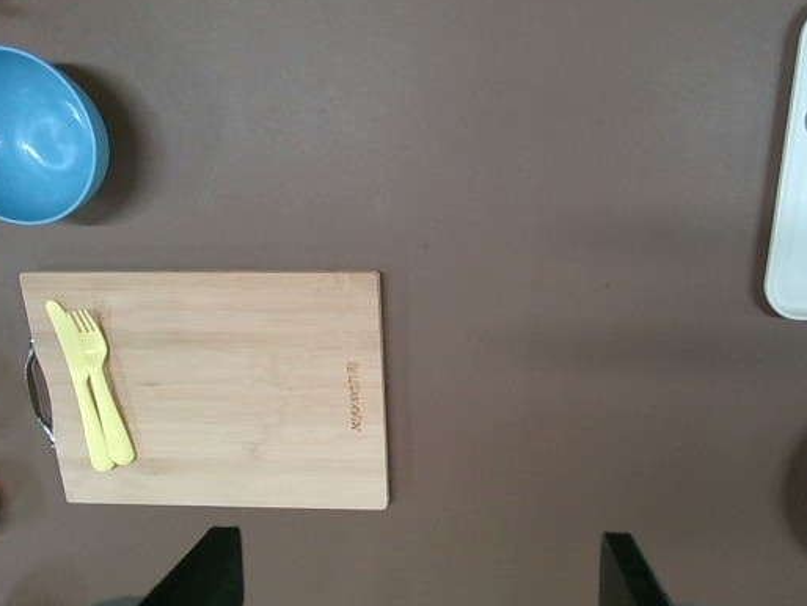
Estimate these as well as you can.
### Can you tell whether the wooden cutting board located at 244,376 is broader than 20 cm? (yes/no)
Yes

